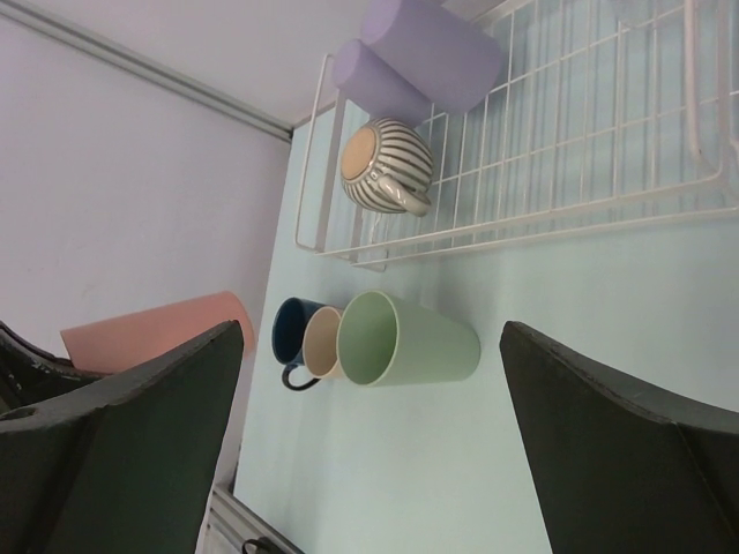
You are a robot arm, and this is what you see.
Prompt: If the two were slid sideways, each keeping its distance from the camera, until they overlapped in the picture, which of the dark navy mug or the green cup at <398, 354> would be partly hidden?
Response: The dark navy mug.

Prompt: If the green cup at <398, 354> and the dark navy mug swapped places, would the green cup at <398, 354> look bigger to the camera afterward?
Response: No.

